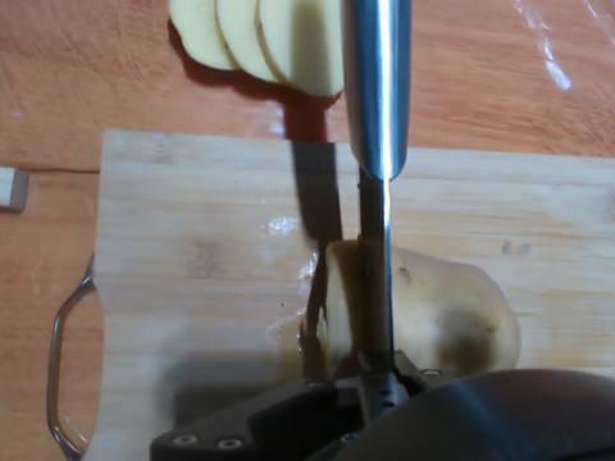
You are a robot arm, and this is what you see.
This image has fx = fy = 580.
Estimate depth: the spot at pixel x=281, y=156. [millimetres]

approximately 300 mm

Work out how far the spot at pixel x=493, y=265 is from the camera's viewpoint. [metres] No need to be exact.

approximately 0.31 m

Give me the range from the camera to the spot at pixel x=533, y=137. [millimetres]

approximately 338 mm

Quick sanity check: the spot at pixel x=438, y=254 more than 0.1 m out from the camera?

yes

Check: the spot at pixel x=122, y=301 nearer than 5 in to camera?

no

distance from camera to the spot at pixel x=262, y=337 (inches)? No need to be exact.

approximately 11 in

